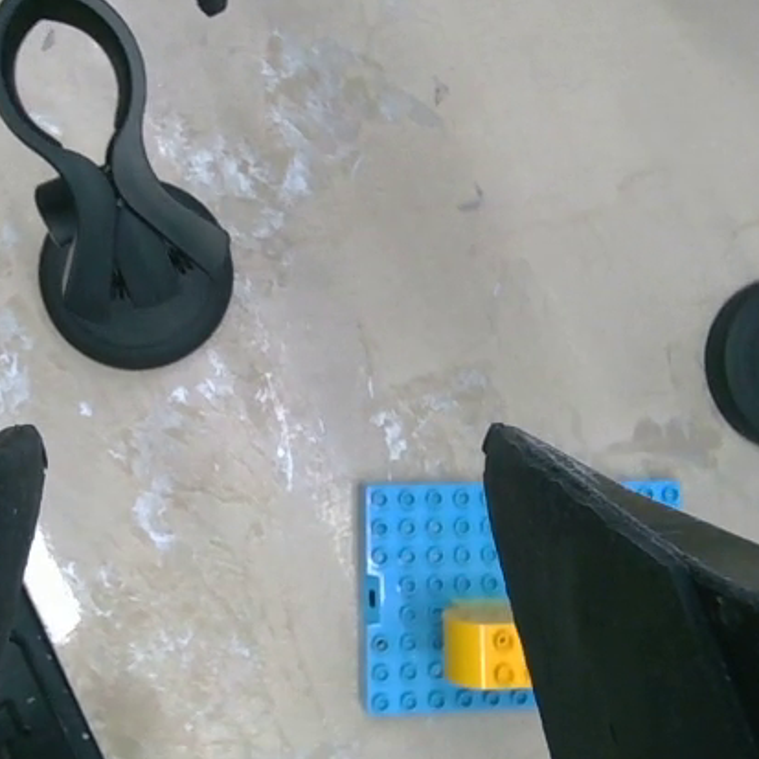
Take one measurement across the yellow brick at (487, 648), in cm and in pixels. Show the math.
Physical span: about 4.4 cm
Opposite edges: (487, 601), (487, 688)
Span in the image = 688 - 601 = 87 px
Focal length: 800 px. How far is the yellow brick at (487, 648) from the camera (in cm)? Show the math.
Distance = focal length * physical span / span in the image = 800 * 4.4 / 87 = 40.5 cm
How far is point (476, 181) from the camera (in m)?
0.493
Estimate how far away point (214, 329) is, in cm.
46.4
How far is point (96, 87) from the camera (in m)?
0.471
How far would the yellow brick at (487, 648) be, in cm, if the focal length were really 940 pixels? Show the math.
Distance = focal length * physical span / span in the image = 940 * 4.4 / 87 = 47.5 cm
